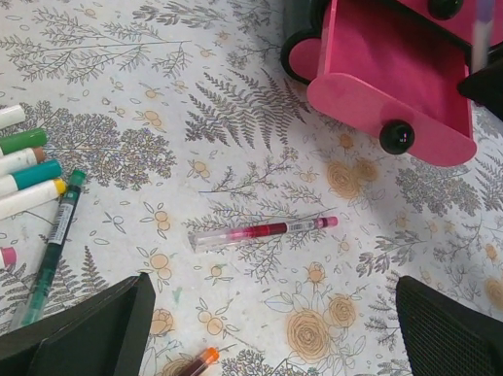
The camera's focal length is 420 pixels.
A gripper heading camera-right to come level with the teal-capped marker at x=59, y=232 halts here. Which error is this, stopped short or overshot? Overshot.
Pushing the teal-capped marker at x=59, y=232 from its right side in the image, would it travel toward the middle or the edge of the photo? The edge.
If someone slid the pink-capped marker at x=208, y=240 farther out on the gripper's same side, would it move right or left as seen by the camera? Left.
